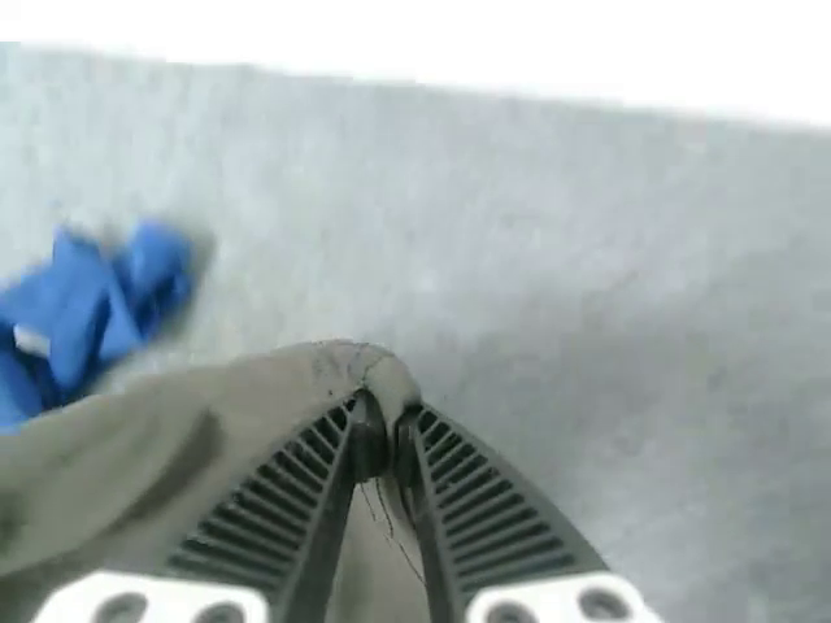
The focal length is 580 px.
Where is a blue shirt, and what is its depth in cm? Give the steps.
Location: (85, 306)
Endpoints: (40, 265), (117, 361)
Size in pixels = sqrt((117 - 40)^2 + (361 - 265)^2) = 123 px
Physical size ≈ 7.1 cm
Distance from the camera = focal length * physical size / size in pixels = 580 * 7.1 / 123 = 33.5 cm
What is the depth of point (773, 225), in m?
0.319
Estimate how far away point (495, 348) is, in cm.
31.9
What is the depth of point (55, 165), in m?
0.407
